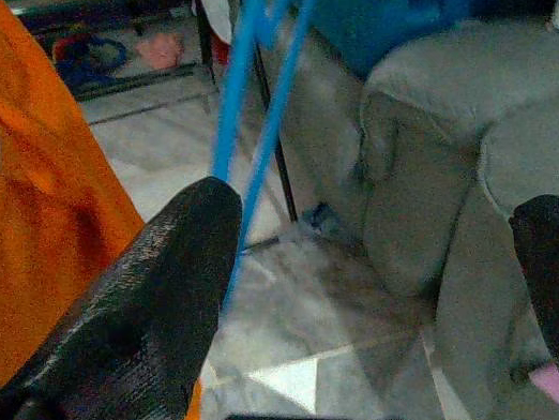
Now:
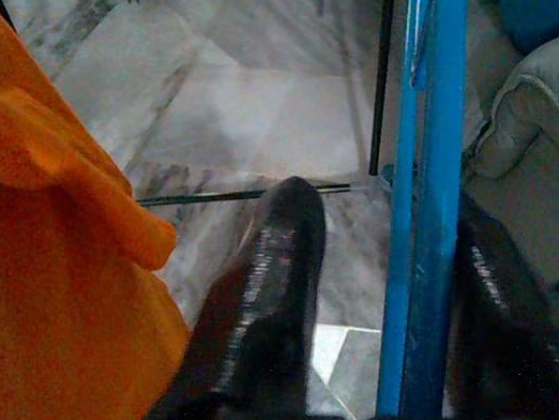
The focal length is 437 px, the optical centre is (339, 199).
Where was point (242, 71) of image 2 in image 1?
[151, 175]
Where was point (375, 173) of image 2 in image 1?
[295, 220]
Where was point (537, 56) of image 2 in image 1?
[373, 74]
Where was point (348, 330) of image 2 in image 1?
[317, 359]
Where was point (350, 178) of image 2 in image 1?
[275, 232]
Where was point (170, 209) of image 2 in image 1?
hidden
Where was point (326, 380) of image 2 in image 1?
[311, 408]
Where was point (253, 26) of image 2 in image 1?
[150, 137]
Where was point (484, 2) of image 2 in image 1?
[330, 56]
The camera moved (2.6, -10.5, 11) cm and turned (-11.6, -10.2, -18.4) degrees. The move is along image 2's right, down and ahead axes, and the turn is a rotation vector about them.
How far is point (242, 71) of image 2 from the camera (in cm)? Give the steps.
Same point in image 1: (151, 175)
Lens distortion: small
Without the rotation = (151, 175) rotated by (11.6, 10.2, 18.4) degrees = (261, 43)
Shift in y = 43 - 71 = -28 px
Pixels from centre = 43 - 199 = -156 px
Depth = (focal length * move down - pixels from centre * move ahead) / shift = (437 * (-10.5) - (-156) * 11) / (-28) = (-4588.5 - (-1716)) / (-28) = -2872.5 / (-28) = 102.6 cm
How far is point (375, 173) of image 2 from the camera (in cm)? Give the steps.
Same point in image 1: (295, 220)
Lens distortion: small
Without the rotation = (295, 220) rotated by (11.6, 10.2, 18.4) degrees = (382, 130)
Shift in y = 130 - 173 = -43 px
Pixels from centre = 130 - 199 = -69 px
Depth = (focal length * move down - pixels from centre * move ahead) / shift = (437 * (-10.5) - (-69) * 11) / (-43) = (-4588.5 - (-759)) / (-43) = -3829.5 / (-43) = 89.1 cm
